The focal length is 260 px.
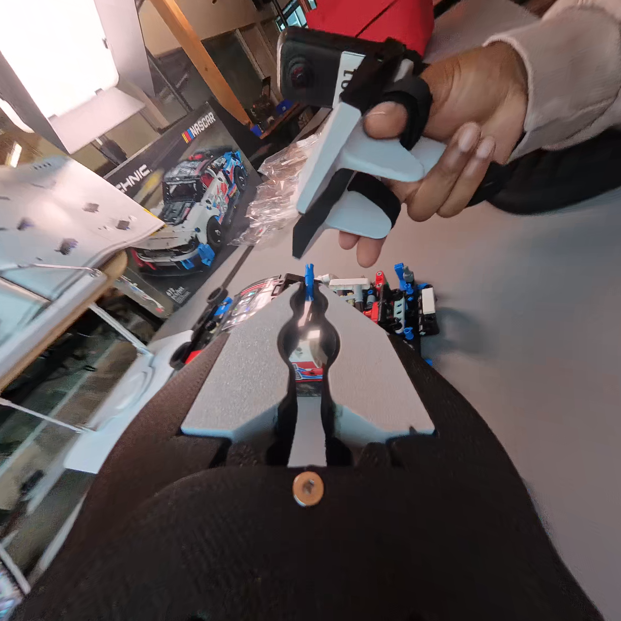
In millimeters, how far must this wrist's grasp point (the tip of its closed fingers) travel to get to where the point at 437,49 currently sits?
976

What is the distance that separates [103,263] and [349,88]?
41.5 centimetres

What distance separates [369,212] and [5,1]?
543 mm

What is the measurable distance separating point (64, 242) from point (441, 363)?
1.557ft

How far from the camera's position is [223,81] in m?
3.48

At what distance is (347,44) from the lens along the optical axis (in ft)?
0.63

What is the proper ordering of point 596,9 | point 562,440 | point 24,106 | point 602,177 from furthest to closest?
1. point 24,106
2. point 602,177
3. point 596,9
4. point 562,440

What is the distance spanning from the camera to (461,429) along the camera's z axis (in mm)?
65

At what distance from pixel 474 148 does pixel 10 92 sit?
23.72 inches

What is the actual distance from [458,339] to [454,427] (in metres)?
0.15

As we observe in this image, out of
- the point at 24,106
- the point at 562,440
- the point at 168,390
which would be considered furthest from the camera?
the point at 24,106

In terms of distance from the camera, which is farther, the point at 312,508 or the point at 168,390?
the point at 168,390

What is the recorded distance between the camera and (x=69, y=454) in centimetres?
40.1

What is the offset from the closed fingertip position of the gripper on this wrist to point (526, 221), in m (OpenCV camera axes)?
(0.190, -0.064, 0.076)

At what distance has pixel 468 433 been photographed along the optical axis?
6.4cm

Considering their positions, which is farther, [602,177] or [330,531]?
[602,177]

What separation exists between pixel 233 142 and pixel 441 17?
106.1 cm

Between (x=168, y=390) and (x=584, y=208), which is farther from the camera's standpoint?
(x=584, y=208)

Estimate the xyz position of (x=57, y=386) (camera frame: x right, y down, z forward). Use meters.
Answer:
(-3.132, 0.945, 3.220)

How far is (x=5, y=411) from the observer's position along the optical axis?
1145mm

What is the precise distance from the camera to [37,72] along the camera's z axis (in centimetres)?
40.4

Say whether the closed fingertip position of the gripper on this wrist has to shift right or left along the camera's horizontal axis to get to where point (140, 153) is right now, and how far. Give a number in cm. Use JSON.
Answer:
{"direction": "left", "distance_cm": 33.0}

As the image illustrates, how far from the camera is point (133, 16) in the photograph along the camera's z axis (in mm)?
403

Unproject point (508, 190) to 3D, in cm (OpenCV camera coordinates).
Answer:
(18.5, -11.3, 24.4)

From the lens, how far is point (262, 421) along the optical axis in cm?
6.7

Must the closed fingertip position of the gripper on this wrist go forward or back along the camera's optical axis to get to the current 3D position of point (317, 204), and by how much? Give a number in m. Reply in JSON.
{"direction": "forward", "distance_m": 0.030}

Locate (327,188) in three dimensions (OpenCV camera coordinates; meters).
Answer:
(0.012, -0.088, 0.188)
